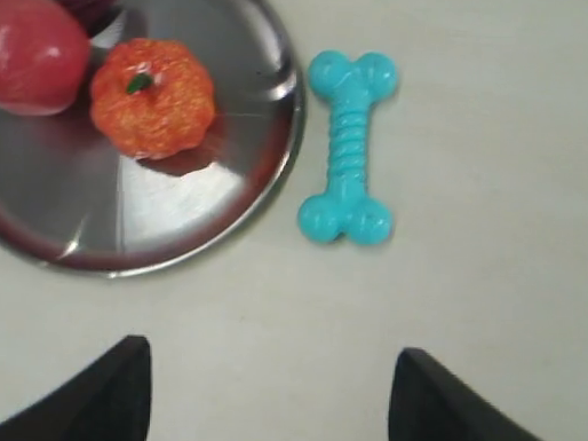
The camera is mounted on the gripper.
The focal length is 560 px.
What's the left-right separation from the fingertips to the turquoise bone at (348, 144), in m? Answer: Just about 0.059 metres right.
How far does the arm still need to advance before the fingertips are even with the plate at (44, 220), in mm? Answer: Estimated 280 millimetres.
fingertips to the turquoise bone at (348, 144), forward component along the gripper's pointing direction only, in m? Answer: 0.269 metres more.
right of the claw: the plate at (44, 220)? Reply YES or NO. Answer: NO
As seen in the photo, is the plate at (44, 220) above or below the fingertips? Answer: In the photo, the plate at (44, 220) is above the fingertips.
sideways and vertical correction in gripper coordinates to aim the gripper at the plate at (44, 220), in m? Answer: It's 0.151 metres left and 0.052 metres down in the gripper's frame.
